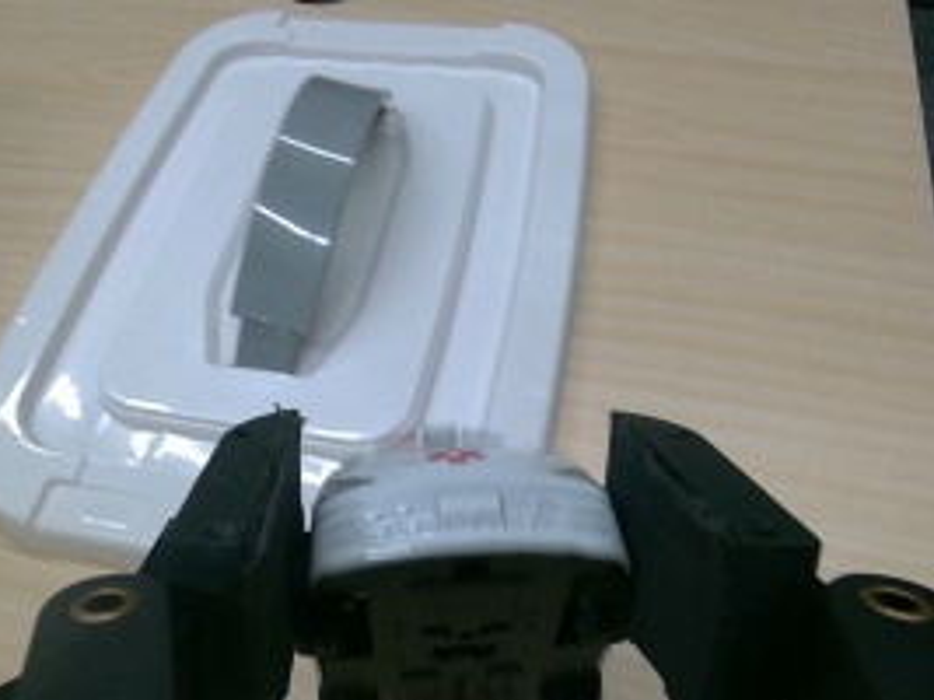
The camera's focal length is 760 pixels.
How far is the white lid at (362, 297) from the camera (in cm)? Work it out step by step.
Real size ≈ 17.1 cm
Edge pixels: (36, 283), (567, 306)
Size in the image = √((567 - 36)² + (306 - 283)²) = 531 px
Depth = focal length · real size / size in the image = 760 · 17.1 / 531 = 24.5 cm
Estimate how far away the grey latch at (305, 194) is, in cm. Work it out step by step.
Real size ≈ 9.3 cm
Edge pixels: (249, 365), (342, 86)
Size in the image = √((342 - 249)² + (365 - 86)²) = 294 px
Depth = focal length · real size / size in the image = 760 · 9.3 / 294 = 24.0 cm
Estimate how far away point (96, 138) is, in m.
0.306
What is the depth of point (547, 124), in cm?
27.4
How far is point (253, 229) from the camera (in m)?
0.218
